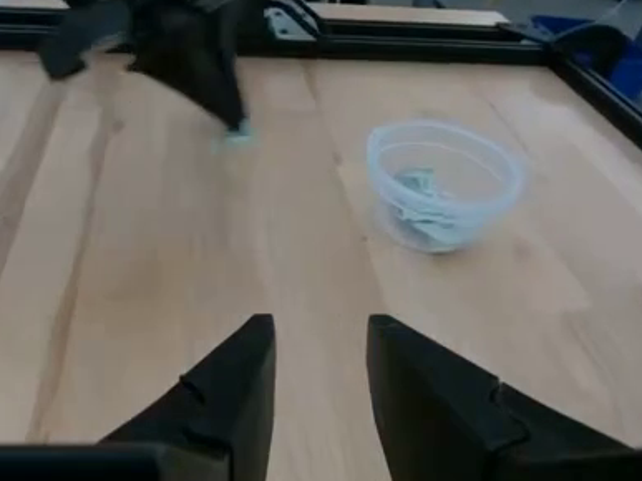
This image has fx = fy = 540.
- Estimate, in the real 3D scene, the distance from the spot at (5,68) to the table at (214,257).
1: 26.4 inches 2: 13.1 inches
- 2
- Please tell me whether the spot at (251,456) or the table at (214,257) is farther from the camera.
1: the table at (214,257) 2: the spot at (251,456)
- 1
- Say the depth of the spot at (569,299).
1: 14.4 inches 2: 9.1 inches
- 1
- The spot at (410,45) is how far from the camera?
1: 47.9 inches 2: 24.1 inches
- 2
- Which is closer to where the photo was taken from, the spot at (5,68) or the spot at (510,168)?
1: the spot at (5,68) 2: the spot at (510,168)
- 2
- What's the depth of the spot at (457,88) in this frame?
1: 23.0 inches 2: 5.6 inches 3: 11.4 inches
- 1
